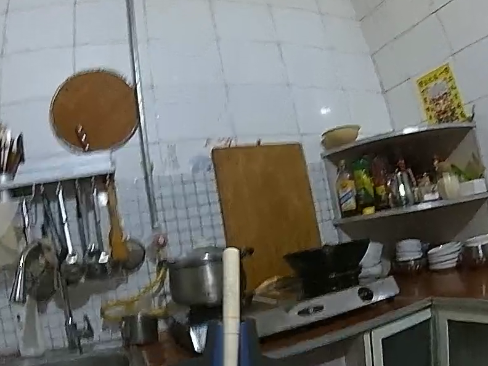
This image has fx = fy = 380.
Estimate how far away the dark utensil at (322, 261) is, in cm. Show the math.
Physical size ≈ 25.9 cm
Opposite edges: (291, 267), (364, 253)
Apparent size = √((364 − 291)² + (267 − 253)²) = 74 px
Depth = focal length × physical size ÷ apparent size = 380 × 25.9 ÷ 74 = 133.0 cm
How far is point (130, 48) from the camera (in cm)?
146.3
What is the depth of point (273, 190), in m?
1.596
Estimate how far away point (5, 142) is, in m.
1.241
